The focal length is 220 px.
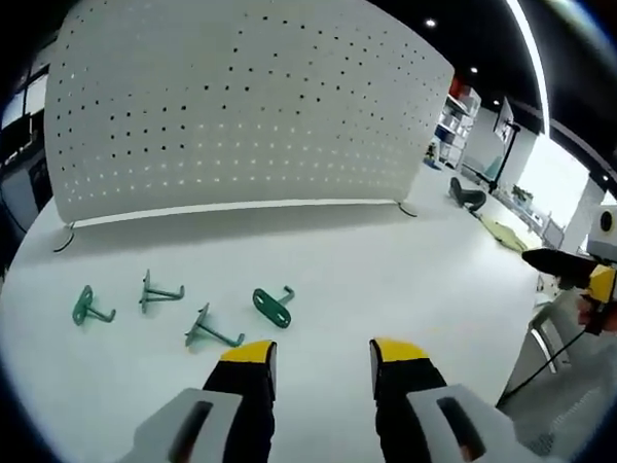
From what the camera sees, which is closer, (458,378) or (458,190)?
(458,378)

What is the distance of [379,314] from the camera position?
0.714 ft

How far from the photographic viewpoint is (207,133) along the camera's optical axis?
0.238 meters

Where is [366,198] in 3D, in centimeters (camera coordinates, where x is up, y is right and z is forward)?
(7.0, 12.0, 43.8)

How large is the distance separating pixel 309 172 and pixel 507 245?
0.693 metres

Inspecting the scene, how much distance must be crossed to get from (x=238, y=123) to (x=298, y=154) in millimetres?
105

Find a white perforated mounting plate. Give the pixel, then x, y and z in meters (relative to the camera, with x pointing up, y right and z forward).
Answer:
(243, 101), at (0.165, -0.084, 0.232)

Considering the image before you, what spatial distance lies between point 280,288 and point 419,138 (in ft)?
1.331

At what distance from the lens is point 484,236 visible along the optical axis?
19.73 inches

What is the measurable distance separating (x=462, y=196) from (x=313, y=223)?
638 millimetres

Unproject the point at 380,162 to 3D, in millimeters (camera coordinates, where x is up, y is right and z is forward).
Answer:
(136, 139, 391)

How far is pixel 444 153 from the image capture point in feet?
11.867

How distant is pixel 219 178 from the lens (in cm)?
28.6

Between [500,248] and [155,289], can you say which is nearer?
[155,289]

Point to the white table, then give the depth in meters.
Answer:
(397, 265), 0.295 meters

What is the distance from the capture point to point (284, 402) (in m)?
0.127

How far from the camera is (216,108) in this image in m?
0.223

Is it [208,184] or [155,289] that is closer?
[155,289]

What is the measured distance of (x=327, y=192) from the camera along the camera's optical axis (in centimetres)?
38.6
